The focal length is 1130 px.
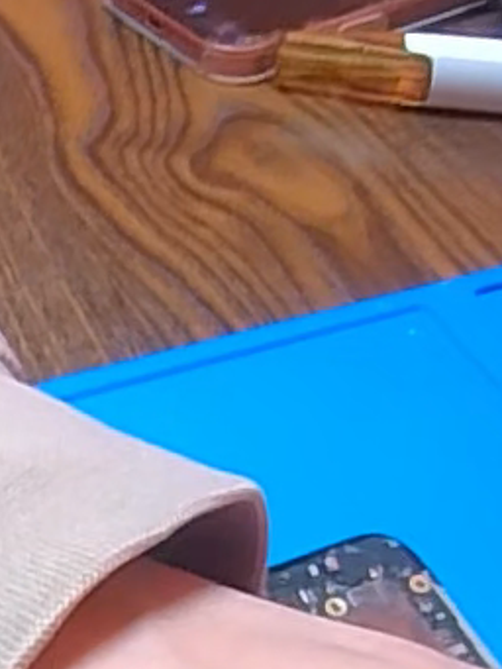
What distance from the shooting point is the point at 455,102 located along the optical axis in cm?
33.2

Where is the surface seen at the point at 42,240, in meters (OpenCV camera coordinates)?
(-0.051, -0.023, 0.275)

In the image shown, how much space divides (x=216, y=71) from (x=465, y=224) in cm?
9.9

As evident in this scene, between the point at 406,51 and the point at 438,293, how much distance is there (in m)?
0.095

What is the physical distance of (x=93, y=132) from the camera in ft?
1.032

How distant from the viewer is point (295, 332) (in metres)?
0.249

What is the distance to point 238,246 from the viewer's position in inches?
10.95

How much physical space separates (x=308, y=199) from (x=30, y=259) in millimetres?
74

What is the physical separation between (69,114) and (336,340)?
4.69 inches

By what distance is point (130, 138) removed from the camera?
0.314 meters

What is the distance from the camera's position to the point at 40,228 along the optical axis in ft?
0.914

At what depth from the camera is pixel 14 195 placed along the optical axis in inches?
11.38

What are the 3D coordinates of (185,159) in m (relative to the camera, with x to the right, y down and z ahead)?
(-0.018, -0.047, 0.305)

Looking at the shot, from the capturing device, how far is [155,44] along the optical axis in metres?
0.359

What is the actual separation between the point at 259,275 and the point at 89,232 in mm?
44

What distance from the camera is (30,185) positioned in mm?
293

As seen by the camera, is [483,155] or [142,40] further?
[142,40]

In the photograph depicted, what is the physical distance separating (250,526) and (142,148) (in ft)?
0.558

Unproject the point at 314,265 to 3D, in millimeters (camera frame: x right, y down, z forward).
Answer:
(15, -17, 273)
